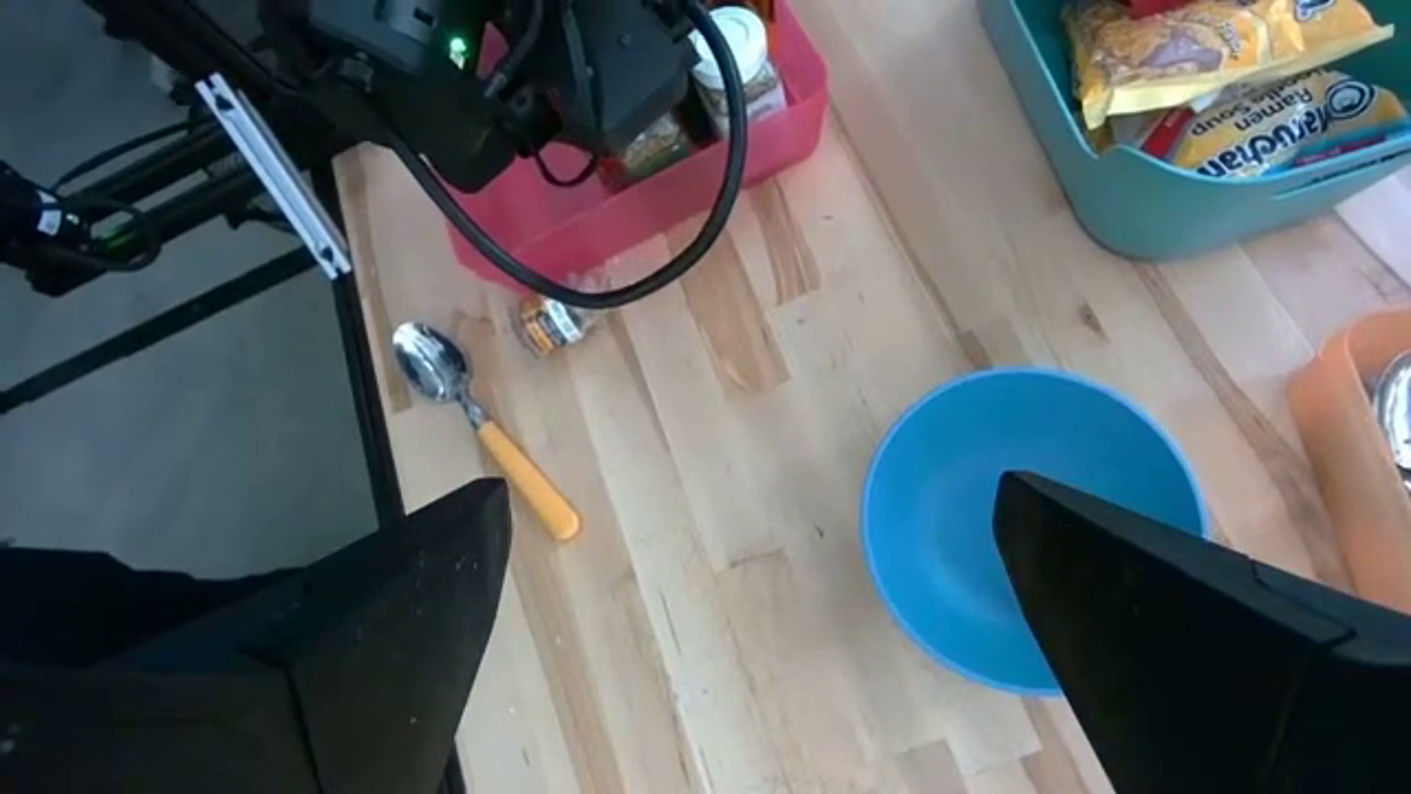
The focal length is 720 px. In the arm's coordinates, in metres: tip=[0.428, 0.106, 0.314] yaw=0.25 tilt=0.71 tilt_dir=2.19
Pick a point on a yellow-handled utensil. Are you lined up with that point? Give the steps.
Yellow-handled utensil: at (433, 362)
Where the gripper would land if lowered vertically: (881, 579)
Gap right in the image: about -0.288 m
Gap up in the image: about 0.146 m
Image right, in the arm's axes = (cos(yaw), sin(yaw)) = (cos(0.25), sin(0.25)) = (0.969, 0.247)
Image up, in the arm's axes = (-sin(yaw), cos(yaw)) = (-0.247, 0.969)
Move = gap right * image right + gap up * image up = -0.288 * (0.969, 0.247) + 0.146 * (-0.247, 0.969) = (-0.315, 0.070) m
Target = tip + move = (0.428, 0.106) + (-0.315, 0.070) = (0.113, 0.176) m
Length of the move = sqrt((-0.315)^2 + 0.070^2) = 0.323 m
Lined up (within 0.02 m)? 0.323 >= 0.02, so no
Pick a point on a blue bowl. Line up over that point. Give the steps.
Blue bowl: at (1010, 420)
Where the gripper would land if lowered vertically: (881, 579)
Gap right in the image: about 0.069 m
Gap up in the image: about 0.081 m
Image right, in the arm's axes = (cos(yaw), sin(yaw)) = (cos(0.25), sin(0.25)) = (0.969, 0.247)
Image up, in the arm's axes = (-sin(yaw), cos(yaw)) = (-0.247, 0.969)
Move = gap right * image right + gap up * image up = 0.069 * (0.969, 0.247) + 0.081 * (-0.247, 0.969) = (0.047, 0.096) m
Target = tip + move = (0.428, 0.106) + (0.047, 0.096) = (0.475, 0.202) m
Length of the move = sqrt(0.047^2 + 0.096^2) = 0.107 m
Lined up already (within 0.02 m)? 0.107 >= 0.02, so no
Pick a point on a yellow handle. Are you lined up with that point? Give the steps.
Yellow handle: at (541, 495)
Where the gripper would land if lowered vertically: (881, 579)
Gap right in the image: about -0.210 m
Gap up in the image: about 0.056 m
Image right, in the arm's axes = (cos(yaw), sin(yaw)) = (cos(0.25), sin(0.25)) = (0.969, 0.247)
Image up, in the arm's axes = (-sin(yaw), cos(yaw)) = (-0.247, 0.969)
Move = gap right * image right + gap up * image up = -0.210 * (0.969, 0.247) + 0.056 * (-0.247, 0.969) = (-0.217, 0.002) m
Target = tip + move = (0.428, 0.106) + (-0.217, 0.002) = (0.211, 0.108) m
Length of the move = sqrt((-0.217)^2 + 0.002^2) = 0.217 m
Lined up (within 0.02 m)? 0.217 >= 0.02, so no
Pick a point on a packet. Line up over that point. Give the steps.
Packet: at (1154, 62)
Where the gripper would land if lowered vertically: (881, 579)
Gap right in the image: about 0.156 m
Gap up in the image: about 0.255 m
Image right, in the arm's axes = (cos(yaw), sin(yaw)) = (cos(0.25), sin(0.25)) = (0.969, 0.247)
Image up, in the arm's axes = (-sin(yaw), cos(yaw)) = (-0.247, 0.969)
Move = gap right * image right + gap up * image up = 0.156 * (0.969, 0.247) + 0.255 * (-0.247, 0.969) = (0.088, 0.286) m
Target = tip + move = (0.428, 0.106) + (0.088, 0.286) = (0.516, 0.392) m
Length of the move = sqrt(0.088^2 + 0.286^2) = 0.299 m
Lined up already (within 0.02 m)? 0.299 >= 0.02, so no
